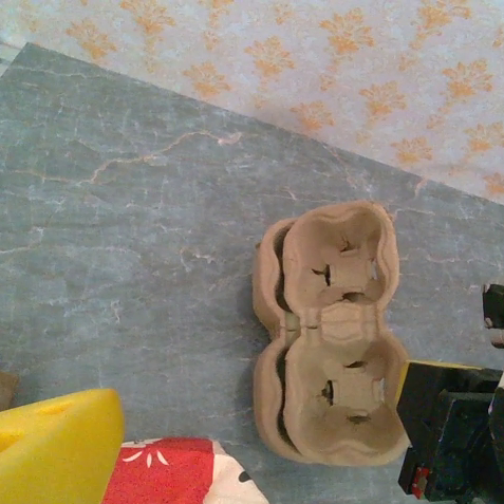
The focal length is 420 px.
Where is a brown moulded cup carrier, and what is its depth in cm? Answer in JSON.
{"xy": [331, 337], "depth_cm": 35.6}
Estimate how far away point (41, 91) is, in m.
0.49
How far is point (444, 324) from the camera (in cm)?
50.9
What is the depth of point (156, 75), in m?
0.53
